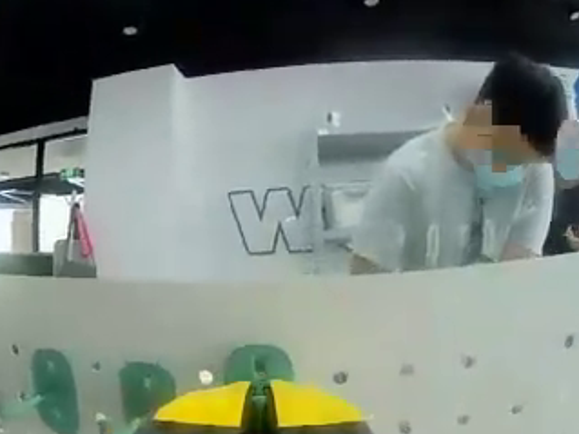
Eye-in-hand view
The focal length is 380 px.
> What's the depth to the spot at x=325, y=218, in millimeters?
2042 mm
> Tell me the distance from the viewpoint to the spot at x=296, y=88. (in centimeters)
276.6 cm
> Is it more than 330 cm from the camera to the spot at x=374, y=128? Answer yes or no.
No
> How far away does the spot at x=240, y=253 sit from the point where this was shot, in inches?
105.6 in
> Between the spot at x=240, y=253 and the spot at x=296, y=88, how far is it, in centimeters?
128.8 cm
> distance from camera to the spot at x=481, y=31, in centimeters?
238.3 cm
